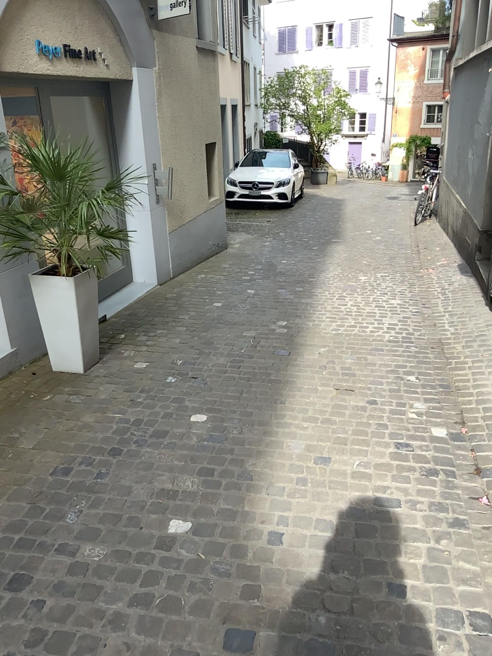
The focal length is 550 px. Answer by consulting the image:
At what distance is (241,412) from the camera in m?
3.23

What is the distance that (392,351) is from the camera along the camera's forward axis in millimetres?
4117

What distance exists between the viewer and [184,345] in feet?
13.9

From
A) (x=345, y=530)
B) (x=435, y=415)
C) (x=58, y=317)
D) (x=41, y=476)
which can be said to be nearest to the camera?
(x=345, y=530)

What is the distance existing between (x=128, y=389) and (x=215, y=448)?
920 millimetres

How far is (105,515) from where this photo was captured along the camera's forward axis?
2.35 meters

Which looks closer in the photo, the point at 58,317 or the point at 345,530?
the point at 345,530

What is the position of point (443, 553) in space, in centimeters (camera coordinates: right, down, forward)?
(77, 91, 213)

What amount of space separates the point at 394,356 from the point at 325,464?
61.0 inches

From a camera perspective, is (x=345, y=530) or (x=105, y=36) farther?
(x=105, y=36)

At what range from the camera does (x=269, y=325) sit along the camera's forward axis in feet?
15.3

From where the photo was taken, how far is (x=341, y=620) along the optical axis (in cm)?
184

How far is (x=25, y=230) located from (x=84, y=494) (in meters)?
1.72

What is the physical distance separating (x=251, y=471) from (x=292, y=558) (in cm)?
60

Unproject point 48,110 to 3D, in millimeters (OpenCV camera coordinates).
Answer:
(-1563, -1678, 4359)

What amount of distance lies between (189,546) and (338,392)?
1.60 m

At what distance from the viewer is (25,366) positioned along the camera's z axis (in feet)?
12.5

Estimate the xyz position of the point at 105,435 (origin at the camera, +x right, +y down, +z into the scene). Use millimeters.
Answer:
(-761, 625, 2977)

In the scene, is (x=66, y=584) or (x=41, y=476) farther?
(x=41, y=476)

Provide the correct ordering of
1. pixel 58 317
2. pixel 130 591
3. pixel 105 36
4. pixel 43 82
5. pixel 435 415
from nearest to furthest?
1. pixel 130 591
2. pixel 435 415
3. pixel 58 317
4. pixel 43 82
5. pixel 105 36

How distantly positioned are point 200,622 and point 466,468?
1.51 m

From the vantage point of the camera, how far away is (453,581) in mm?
2004

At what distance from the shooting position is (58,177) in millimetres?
3305
